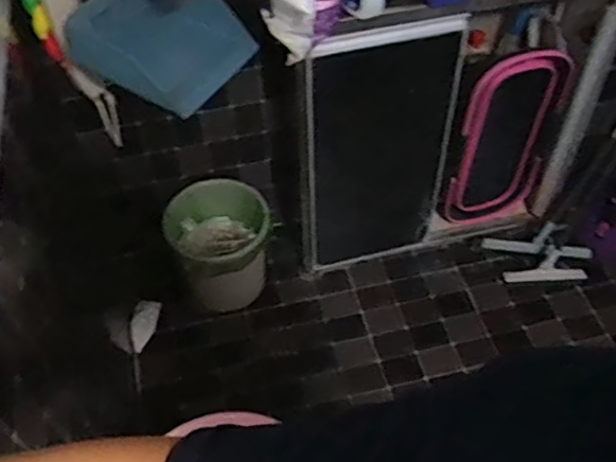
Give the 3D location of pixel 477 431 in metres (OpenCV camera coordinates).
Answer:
(0.427, 0.506, 1.647)

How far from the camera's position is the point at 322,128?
1.465 metres

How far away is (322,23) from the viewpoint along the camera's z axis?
118.4 centimetres

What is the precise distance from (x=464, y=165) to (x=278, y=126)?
499 mm

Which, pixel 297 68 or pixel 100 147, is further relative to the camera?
pixel 100 147

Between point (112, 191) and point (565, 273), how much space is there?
3.988 ft

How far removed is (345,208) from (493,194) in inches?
16.78

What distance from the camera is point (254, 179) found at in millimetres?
1753

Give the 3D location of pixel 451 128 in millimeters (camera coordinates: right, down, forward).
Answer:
(354, -253, 1619)

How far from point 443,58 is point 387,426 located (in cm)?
87.7

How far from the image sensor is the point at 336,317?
67.96 inches

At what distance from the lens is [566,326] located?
168.1 centimetres

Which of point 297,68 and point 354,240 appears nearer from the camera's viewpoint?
point 297,68

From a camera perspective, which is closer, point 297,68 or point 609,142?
point 297,68

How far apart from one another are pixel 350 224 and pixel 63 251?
0.716 metres

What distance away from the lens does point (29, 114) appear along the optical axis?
1.413 m

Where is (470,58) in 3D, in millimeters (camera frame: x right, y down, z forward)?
(405, -430, 1632)

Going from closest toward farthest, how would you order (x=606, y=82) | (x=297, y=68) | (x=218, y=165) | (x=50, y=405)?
(x=50, y=405) → (x=297, y=68) → (x=606, y=82) → (x=218, y=165)

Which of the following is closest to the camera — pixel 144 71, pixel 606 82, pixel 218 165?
pixel 144 71

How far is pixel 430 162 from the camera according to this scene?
5.525 ft

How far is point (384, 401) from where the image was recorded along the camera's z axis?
1.586 metres

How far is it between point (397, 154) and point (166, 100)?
0.685 metres

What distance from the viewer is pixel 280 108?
1.570 meters
